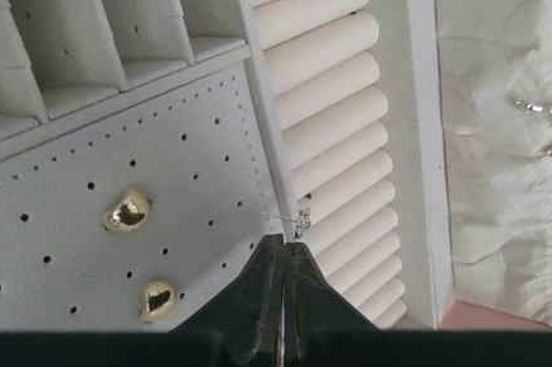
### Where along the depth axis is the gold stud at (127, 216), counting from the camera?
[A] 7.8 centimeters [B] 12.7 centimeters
[B] 12.7 centimeters

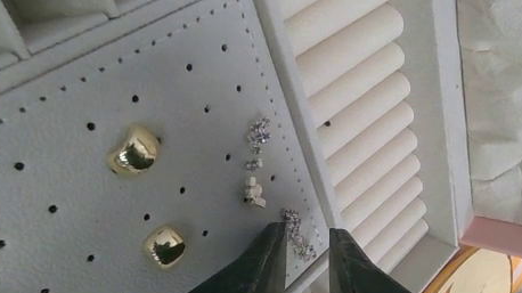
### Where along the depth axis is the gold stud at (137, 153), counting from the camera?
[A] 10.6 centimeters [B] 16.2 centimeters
[A] 10.6 centimeters

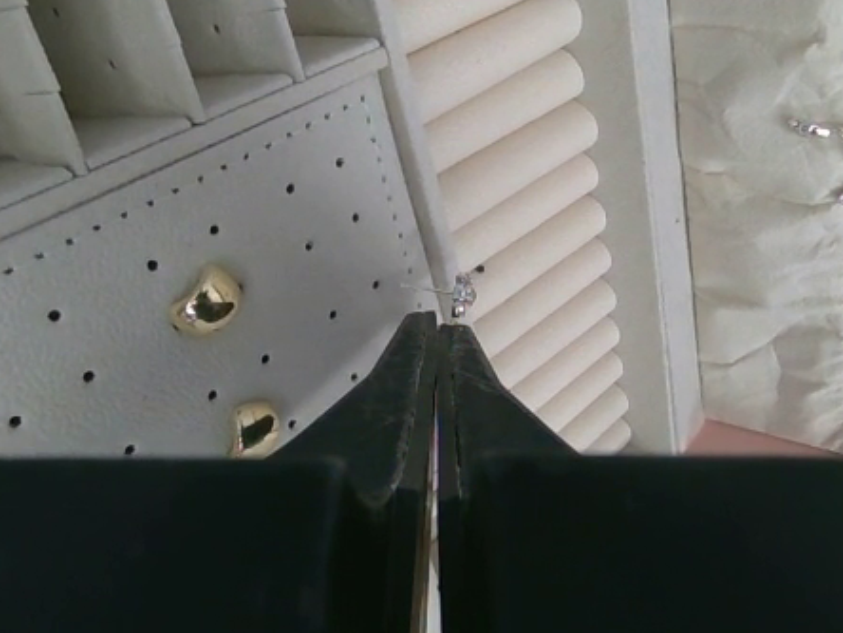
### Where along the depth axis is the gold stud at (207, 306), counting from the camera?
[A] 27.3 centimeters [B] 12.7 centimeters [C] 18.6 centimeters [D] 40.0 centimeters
[B] 12.7 centimeters

